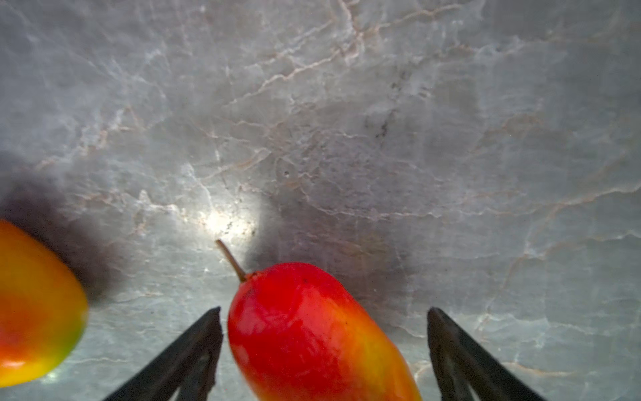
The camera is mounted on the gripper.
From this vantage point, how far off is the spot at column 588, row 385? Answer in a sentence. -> From where the picture was taken, the spot at column 588, row 385 is about 11.9 cm away.
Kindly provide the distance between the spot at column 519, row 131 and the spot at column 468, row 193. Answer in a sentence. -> The vector from the spot at column 519, row 131 to the spot at column 468, row 193 has a length of 2.8 cm.
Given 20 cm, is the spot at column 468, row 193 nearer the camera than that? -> Yes.
